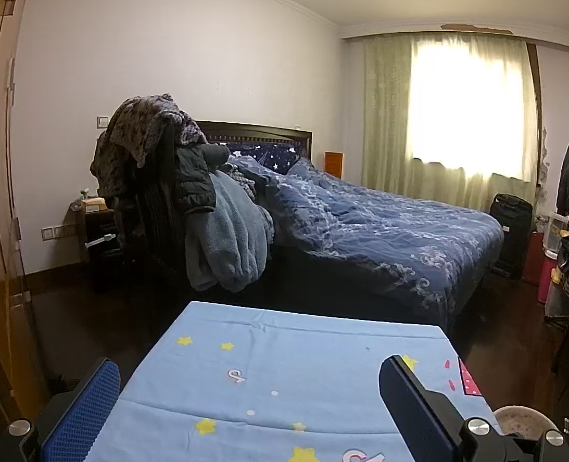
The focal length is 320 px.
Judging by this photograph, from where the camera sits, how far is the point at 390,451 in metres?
0.31

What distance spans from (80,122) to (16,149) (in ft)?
1.59

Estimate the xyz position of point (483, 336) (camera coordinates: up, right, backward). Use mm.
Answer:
(-557, 1168, -1510)

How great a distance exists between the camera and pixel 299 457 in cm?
30.6

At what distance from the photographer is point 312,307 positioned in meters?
1.09

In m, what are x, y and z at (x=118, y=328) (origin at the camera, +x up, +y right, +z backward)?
(-0.491, -0.847, -1.426)

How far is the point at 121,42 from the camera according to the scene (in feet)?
6.02

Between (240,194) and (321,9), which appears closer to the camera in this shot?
(240,194)

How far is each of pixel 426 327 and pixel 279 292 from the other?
64.1cm

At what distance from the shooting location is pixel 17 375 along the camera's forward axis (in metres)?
0.26

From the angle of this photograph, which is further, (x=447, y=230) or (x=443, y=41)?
(x=443, y=41)

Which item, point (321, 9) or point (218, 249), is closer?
point (218, 249)

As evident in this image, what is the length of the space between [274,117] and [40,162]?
7.025ft

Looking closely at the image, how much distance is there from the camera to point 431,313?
796 mm

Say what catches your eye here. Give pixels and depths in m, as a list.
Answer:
- light blue cloth (278,411): 0.382 m

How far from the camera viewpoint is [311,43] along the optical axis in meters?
3.19

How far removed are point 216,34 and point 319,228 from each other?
2.25 metres

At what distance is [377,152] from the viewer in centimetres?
363.2
